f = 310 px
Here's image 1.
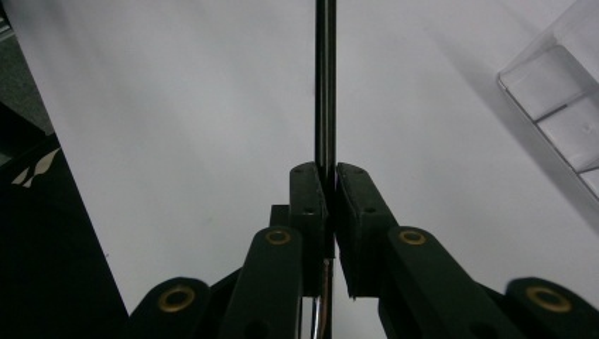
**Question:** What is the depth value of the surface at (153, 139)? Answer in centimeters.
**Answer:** about 22.4 centimetres

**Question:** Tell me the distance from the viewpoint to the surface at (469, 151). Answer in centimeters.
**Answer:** about 21.0 centimetres

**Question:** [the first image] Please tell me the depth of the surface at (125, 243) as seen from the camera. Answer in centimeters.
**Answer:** about 20.6 centimetres

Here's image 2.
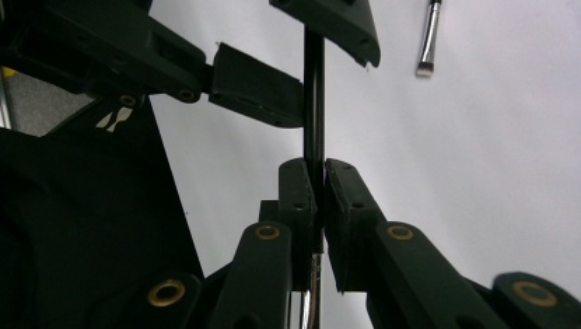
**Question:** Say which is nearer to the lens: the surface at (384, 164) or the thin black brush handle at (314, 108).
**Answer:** the thin black brush handle at (314, 108)

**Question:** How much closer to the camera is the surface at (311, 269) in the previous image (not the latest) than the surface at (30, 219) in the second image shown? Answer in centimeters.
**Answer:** 14.8 centimetres

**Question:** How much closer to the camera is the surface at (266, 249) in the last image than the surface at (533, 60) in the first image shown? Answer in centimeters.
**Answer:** 15.5 centimetres

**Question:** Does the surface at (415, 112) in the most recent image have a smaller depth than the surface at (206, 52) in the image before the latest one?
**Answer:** yes

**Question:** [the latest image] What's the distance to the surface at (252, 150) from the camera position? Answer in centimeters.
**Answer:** about 21.1 centimetres

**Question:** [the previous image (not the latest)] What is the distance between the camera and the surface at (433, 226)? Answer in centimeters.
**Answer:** about 19.9 centimetres

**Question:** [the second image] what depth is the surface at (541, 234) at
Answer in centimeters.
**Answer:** about 17.5 centimetres

